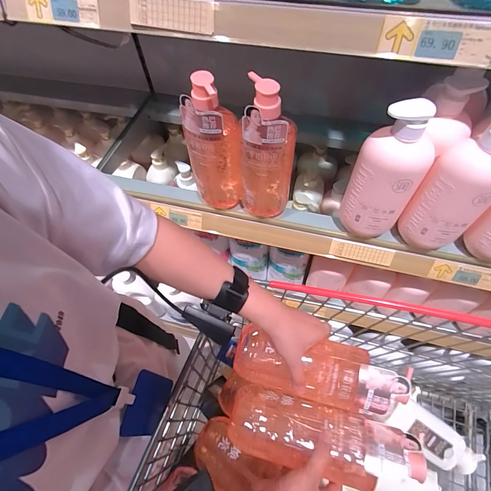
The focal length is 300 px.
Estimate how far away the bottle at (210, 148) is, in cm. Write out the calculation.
Edge pixels: (200, 69), (228, 209)
Physical size: about 23.0 cm
Size in the image = sqrt((228 - 200)^2 + (209 - 69)^2) = 143 px
Depth = focal length * physical size / size in the image = 300 * 23.0 / 143 = 48.3 cm
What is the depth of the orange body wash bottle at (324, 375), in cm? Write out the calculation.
Edge pixels: (236, 347), (409, 395)
Physical size: about 25.4 cm
Size in the image = sqrt((409 - 236)^2 + (395 - 347)^2) = 180 px
Depth = focal length * physical size / size in the image = 300 * 25.4 / 180 = 42.3 cm
